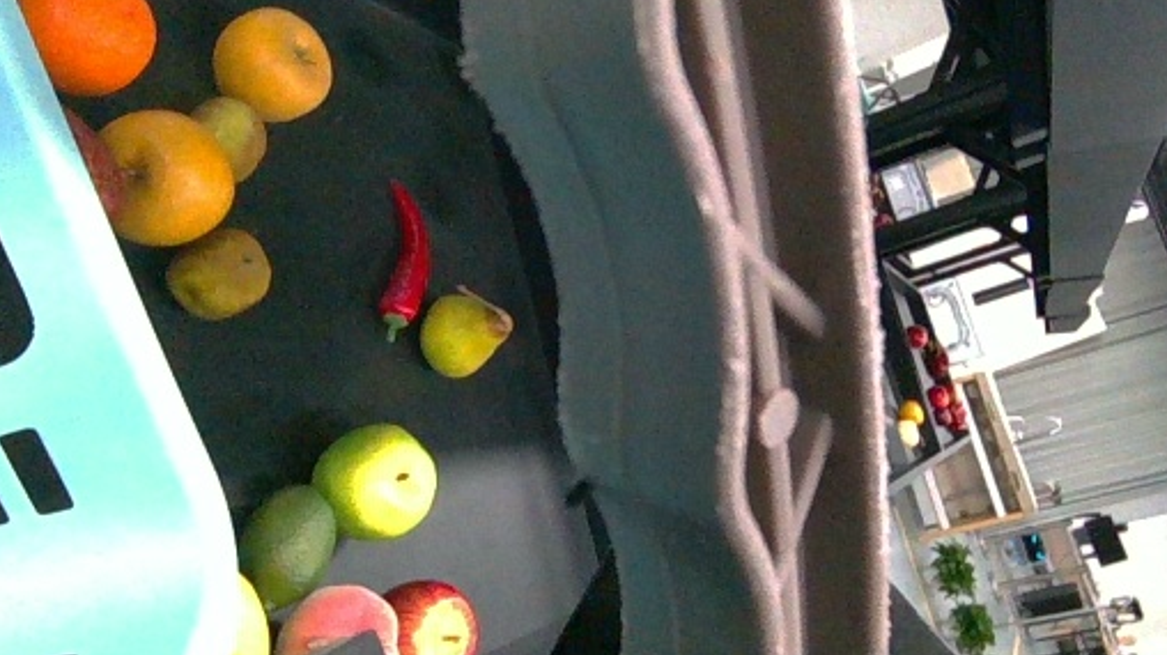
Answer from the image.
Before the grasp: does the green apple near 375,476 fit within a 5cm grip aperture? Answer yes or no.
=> no
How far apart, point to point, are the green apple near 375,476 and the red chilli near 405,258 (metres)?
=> 0.242m
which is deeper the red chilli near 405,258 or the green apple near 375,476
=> the red chilli
